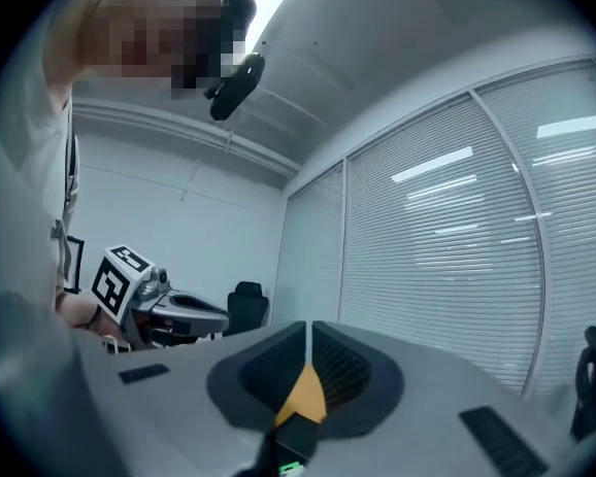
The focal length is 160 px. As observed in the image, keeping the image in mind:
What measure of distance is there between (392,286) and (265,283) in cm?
166.8

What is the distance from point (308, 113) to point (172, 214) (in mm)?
2000

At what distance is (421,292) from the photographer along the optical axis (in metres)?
0.598

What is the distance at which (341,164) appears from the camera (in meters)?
1.330

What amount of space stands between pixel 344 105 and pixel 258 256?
2.193 meters

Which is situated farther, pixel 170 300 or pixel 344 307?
pixel 344 307

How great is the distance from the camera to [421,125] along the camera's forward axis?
28.01 inches

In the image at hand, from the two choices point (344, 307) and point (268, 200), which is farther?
point (268, 200)

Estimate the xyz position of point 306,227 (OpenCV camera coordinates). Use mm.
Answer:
(91, -119, 1615)

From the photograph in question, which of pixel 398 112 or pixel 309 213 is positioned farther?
pixel 309 213

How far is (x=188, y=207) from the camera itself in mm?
1754

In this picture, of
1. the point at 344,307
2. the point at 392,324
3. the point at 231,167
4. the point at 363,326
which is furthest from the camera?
the point at 231,167

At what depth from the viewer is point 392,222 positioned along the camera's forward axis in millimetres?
826

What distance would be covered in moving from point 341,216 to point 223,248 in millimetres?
1511

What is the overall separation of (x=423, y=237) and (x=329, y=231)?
73.6 cm

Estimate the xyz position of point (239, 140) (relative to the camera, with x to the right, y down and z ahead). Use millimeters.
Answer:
(-699, -1164, 1635)

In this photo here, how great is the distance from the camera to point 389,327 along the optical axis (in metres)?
0.682

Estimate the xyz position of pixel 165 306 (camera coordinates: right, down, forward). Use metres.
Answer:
(-0.166, 0.083, 0.152)

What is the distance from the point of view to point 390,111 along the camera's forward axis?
917mm

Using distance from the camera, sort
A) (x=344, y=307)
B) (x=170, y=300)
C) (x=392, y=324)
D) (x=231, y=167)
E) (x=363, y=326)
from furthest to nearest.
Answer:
(x=231, y=167) → (x=344, y=307) → (x=363, y=326) → (x=392, y=324) → (x=170, y=300)

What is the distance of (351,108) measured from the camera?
135.2 centimetres

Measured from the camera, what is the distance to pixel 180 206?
5.614ft

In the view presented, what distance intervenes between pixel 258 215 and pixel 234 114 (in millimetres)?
1602
